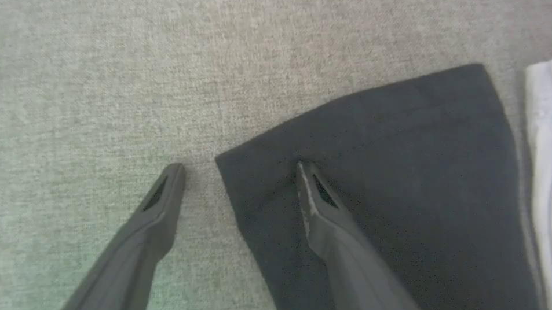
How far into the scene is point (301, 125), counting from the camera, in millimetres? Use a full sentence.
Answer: The z-distance from the camera to point (301, 125) is 108 millimetres.
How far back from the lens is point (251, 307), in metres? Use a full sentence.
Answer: Point (251, 307) sits 0.103 metres from the camera.
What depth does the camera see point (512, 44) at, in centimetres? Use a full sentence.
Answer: The camera is separated from point (512, 44) by 12.3 centimetres.
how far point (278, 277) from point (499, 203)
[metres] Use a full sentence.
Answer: The segment joining point (278, 277) and point (499, 203) has a length of 0.085 metres.
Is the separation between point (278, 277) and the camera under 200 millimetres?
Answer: Yes.
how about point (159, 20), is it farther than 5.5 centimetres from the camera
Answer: Yes.
